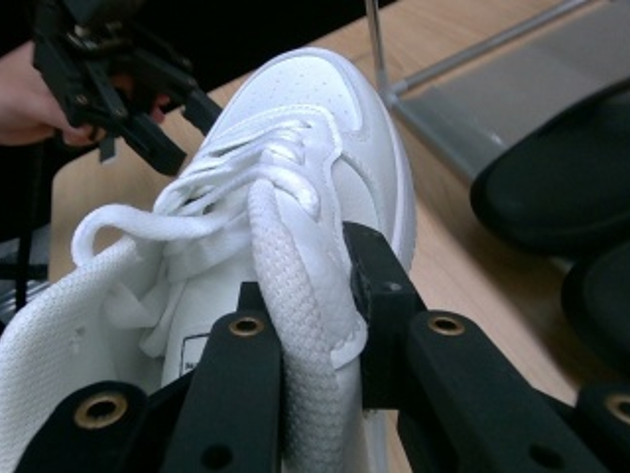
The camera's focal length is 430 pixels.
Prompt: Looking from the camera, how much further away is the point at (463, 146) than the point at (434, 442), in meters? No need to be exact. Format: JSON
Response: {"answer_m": 0.28}

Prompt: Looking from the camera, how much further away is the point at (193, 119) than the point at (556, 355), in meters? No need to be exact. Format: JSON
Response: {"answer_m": 0.07}

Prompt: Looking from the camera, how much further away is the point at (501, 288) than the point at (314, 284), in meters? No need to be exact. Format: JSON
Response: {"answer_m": 0.20}

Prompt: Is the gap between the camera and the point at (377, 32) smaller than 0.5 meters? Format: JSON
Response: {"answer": true}

